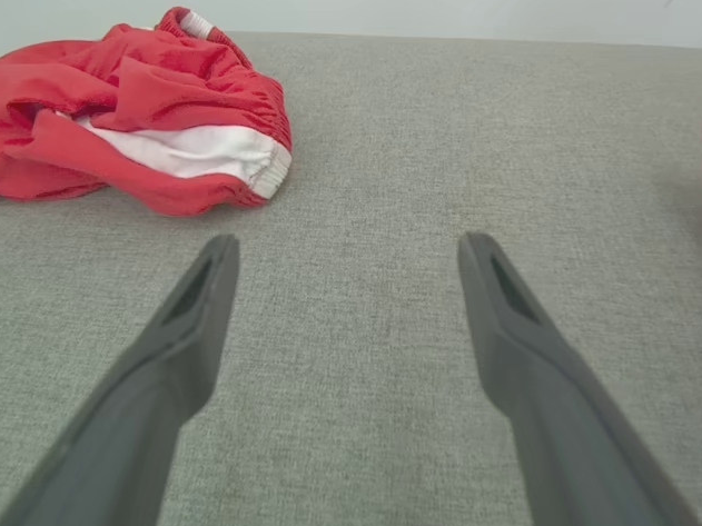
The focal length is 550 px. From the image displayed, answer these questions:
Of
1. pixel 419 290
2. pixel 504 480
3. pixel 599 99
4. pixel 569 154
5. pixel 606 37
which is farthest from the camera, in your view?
pixel 606 37

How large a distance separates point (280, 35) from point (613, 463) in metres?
0.46

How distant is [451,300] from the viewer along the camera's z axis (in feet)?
0.70

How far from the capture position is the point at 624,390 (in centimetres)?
18.8

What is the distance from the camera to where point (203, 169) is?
230 millimetres

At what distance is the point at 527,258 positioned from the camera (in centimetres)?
22.7

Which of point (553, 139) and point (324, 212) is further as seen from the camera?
point (553, 139)

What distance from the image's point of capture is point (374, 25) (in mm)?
594

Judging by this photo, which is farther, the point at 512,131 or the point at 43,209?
the point at 512,131

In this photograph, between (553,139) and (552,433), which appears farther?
(553,139)

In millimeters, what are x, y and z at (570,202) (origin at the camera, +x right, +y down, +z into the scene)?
(101, -28, 250)

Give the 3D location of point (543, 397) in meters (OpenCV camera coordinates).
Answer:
(0.026, 0.018, 0.075)

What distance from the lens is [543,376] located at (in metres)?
0.08

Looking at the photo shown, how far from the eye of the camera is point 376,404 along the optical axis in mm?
188

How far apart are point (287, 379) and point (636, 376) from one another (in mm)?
122

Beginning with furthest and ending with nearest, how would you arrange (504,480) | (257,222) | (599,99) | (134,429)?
1. (599,99)
2. (257,222)
3. (504,480)
4. (134,429)

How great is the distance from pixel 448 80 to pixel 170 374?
316mm

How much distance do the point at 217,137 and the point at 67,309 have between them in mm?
93

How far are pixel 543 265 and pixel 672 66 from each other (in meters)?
0.25

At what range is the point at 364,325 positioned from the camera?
20.7 cm

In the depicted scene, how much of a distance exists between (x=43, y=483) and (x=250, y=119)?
19.2cm

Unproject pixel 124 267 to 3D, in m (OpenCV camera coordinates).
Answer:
(-0.097, 0.002, 0.230)

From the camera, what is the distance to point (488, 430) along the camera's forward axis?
0.18 metres
